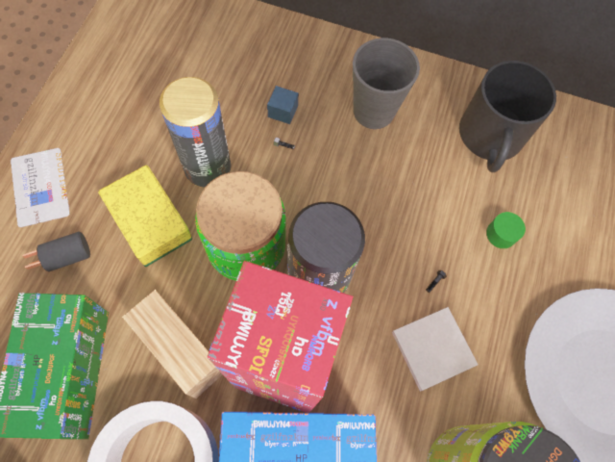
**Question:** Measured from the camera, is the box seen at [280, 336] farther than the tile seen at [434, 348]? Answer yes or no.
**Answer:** no

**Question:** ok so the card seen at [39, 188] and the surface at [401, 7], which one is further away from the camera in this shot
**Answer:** the surface at [401, 7]

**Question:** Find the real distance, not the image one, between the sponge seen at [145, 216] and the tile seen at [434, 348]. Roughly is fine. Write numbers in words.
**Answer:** thirty-two centimetres

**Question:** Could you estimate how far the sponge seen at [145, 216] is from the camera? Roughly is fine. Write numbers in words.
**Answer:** fifty-five centimetres

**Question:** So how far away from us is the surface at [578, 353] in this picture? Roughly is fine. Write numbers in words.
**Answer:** fifty-five centimetres

